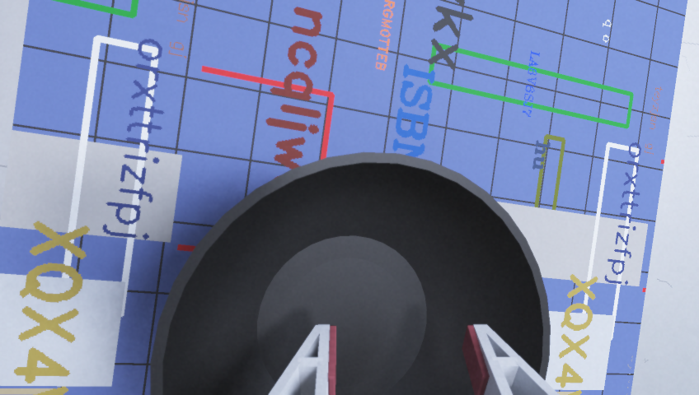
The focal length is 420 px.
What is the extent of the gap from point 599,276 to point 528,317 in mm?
74

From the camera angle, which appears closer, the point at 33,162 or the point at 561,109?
the point at 33,162

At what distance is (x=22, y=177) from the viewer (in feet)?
0.44

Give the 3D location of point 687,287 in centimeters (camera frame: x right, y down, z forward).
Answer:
(17.0, 4.5, 21.2)

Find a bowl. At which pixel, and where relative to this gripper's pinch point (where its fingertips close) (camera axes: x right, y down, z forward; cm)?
[356, 274], offset (-1.3, -1.3, 3.2)

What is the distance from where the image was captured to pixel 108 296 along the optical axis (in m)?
0.14

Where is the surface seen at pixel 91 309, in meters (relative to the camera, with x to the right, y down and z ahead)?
(-0.086, 0.037, 0.140)

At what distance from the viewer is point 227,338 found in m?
0.14

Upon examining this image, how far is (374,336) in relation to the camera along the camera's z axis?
16.3 centimetres

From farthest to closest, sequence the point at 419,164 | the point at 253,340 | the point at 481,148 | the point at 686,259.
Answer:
1. the point at 686,259
2. the point at 481,148
3. the point at 253,340
4. the point at 419,164

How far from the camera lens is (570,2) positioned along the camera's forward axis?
0.18 m

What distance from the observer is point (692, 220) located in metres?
0.21

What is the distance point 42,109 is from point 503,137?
16.9 cm

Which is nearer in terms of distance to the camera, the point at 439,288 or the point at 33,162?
the point at 33,162

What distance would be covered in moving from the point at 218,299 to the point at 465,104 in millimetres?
120

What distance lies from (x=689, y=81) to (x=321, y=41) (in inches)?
7.21

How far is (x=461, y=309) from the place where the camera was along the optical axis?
0.16 meters

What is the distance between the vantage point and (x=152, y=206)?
144 mm
